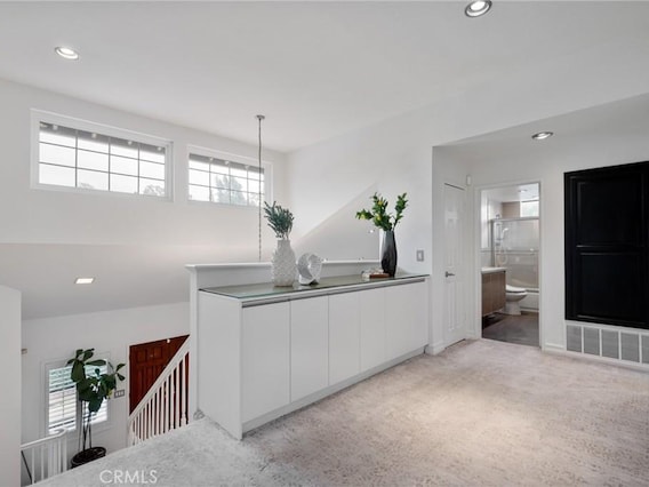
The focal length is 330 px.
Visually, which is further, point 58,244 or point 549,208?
point 549,208

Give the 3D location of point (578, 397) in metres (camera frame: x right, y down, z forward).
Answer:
(1.95, 1.18, 2.55)

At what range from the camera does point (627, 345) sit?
3245mm

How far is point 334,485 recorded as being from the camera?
1.62m

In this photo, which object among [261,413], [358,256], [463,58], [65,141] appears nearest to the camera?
[261,413]

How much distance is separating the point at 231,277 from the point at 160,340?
323 cm

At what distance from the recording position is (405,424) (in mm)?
2161

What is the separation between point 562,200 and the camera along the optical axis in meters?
3.67

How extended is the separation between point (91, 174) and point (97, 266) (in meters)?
1.03

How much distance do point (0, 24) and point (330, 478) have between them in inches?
142

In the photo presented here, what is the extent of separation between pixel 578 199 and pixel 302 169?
139 inches

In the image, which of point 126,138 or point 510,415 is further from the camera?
point 126,138

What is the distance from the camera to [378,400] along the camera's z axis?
8.20ft

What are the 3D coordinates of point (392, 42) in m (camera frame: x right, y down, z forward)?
(0.52, -1.54, 2.54)

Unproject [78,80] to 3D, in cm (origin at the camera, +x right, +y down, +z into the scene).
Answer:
(-229, -151, 303)

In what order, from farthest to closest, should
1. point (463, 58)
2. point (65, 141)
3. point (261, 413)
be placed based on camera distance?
1. point (65, 141)
2. point (463, 58)
3. point (261, 413)

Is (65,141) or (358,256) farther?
(358,256)

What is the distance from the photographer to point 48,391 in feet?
13.6

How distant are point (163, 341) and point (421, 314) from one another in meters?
3.95

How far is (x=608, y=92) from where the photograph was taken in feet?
8.41

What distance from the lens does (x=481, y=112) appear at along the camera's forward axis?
10.5ft

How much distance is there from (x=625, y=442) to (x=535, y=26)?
2.75 m

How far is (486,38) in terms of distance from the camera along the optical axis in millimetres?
2494
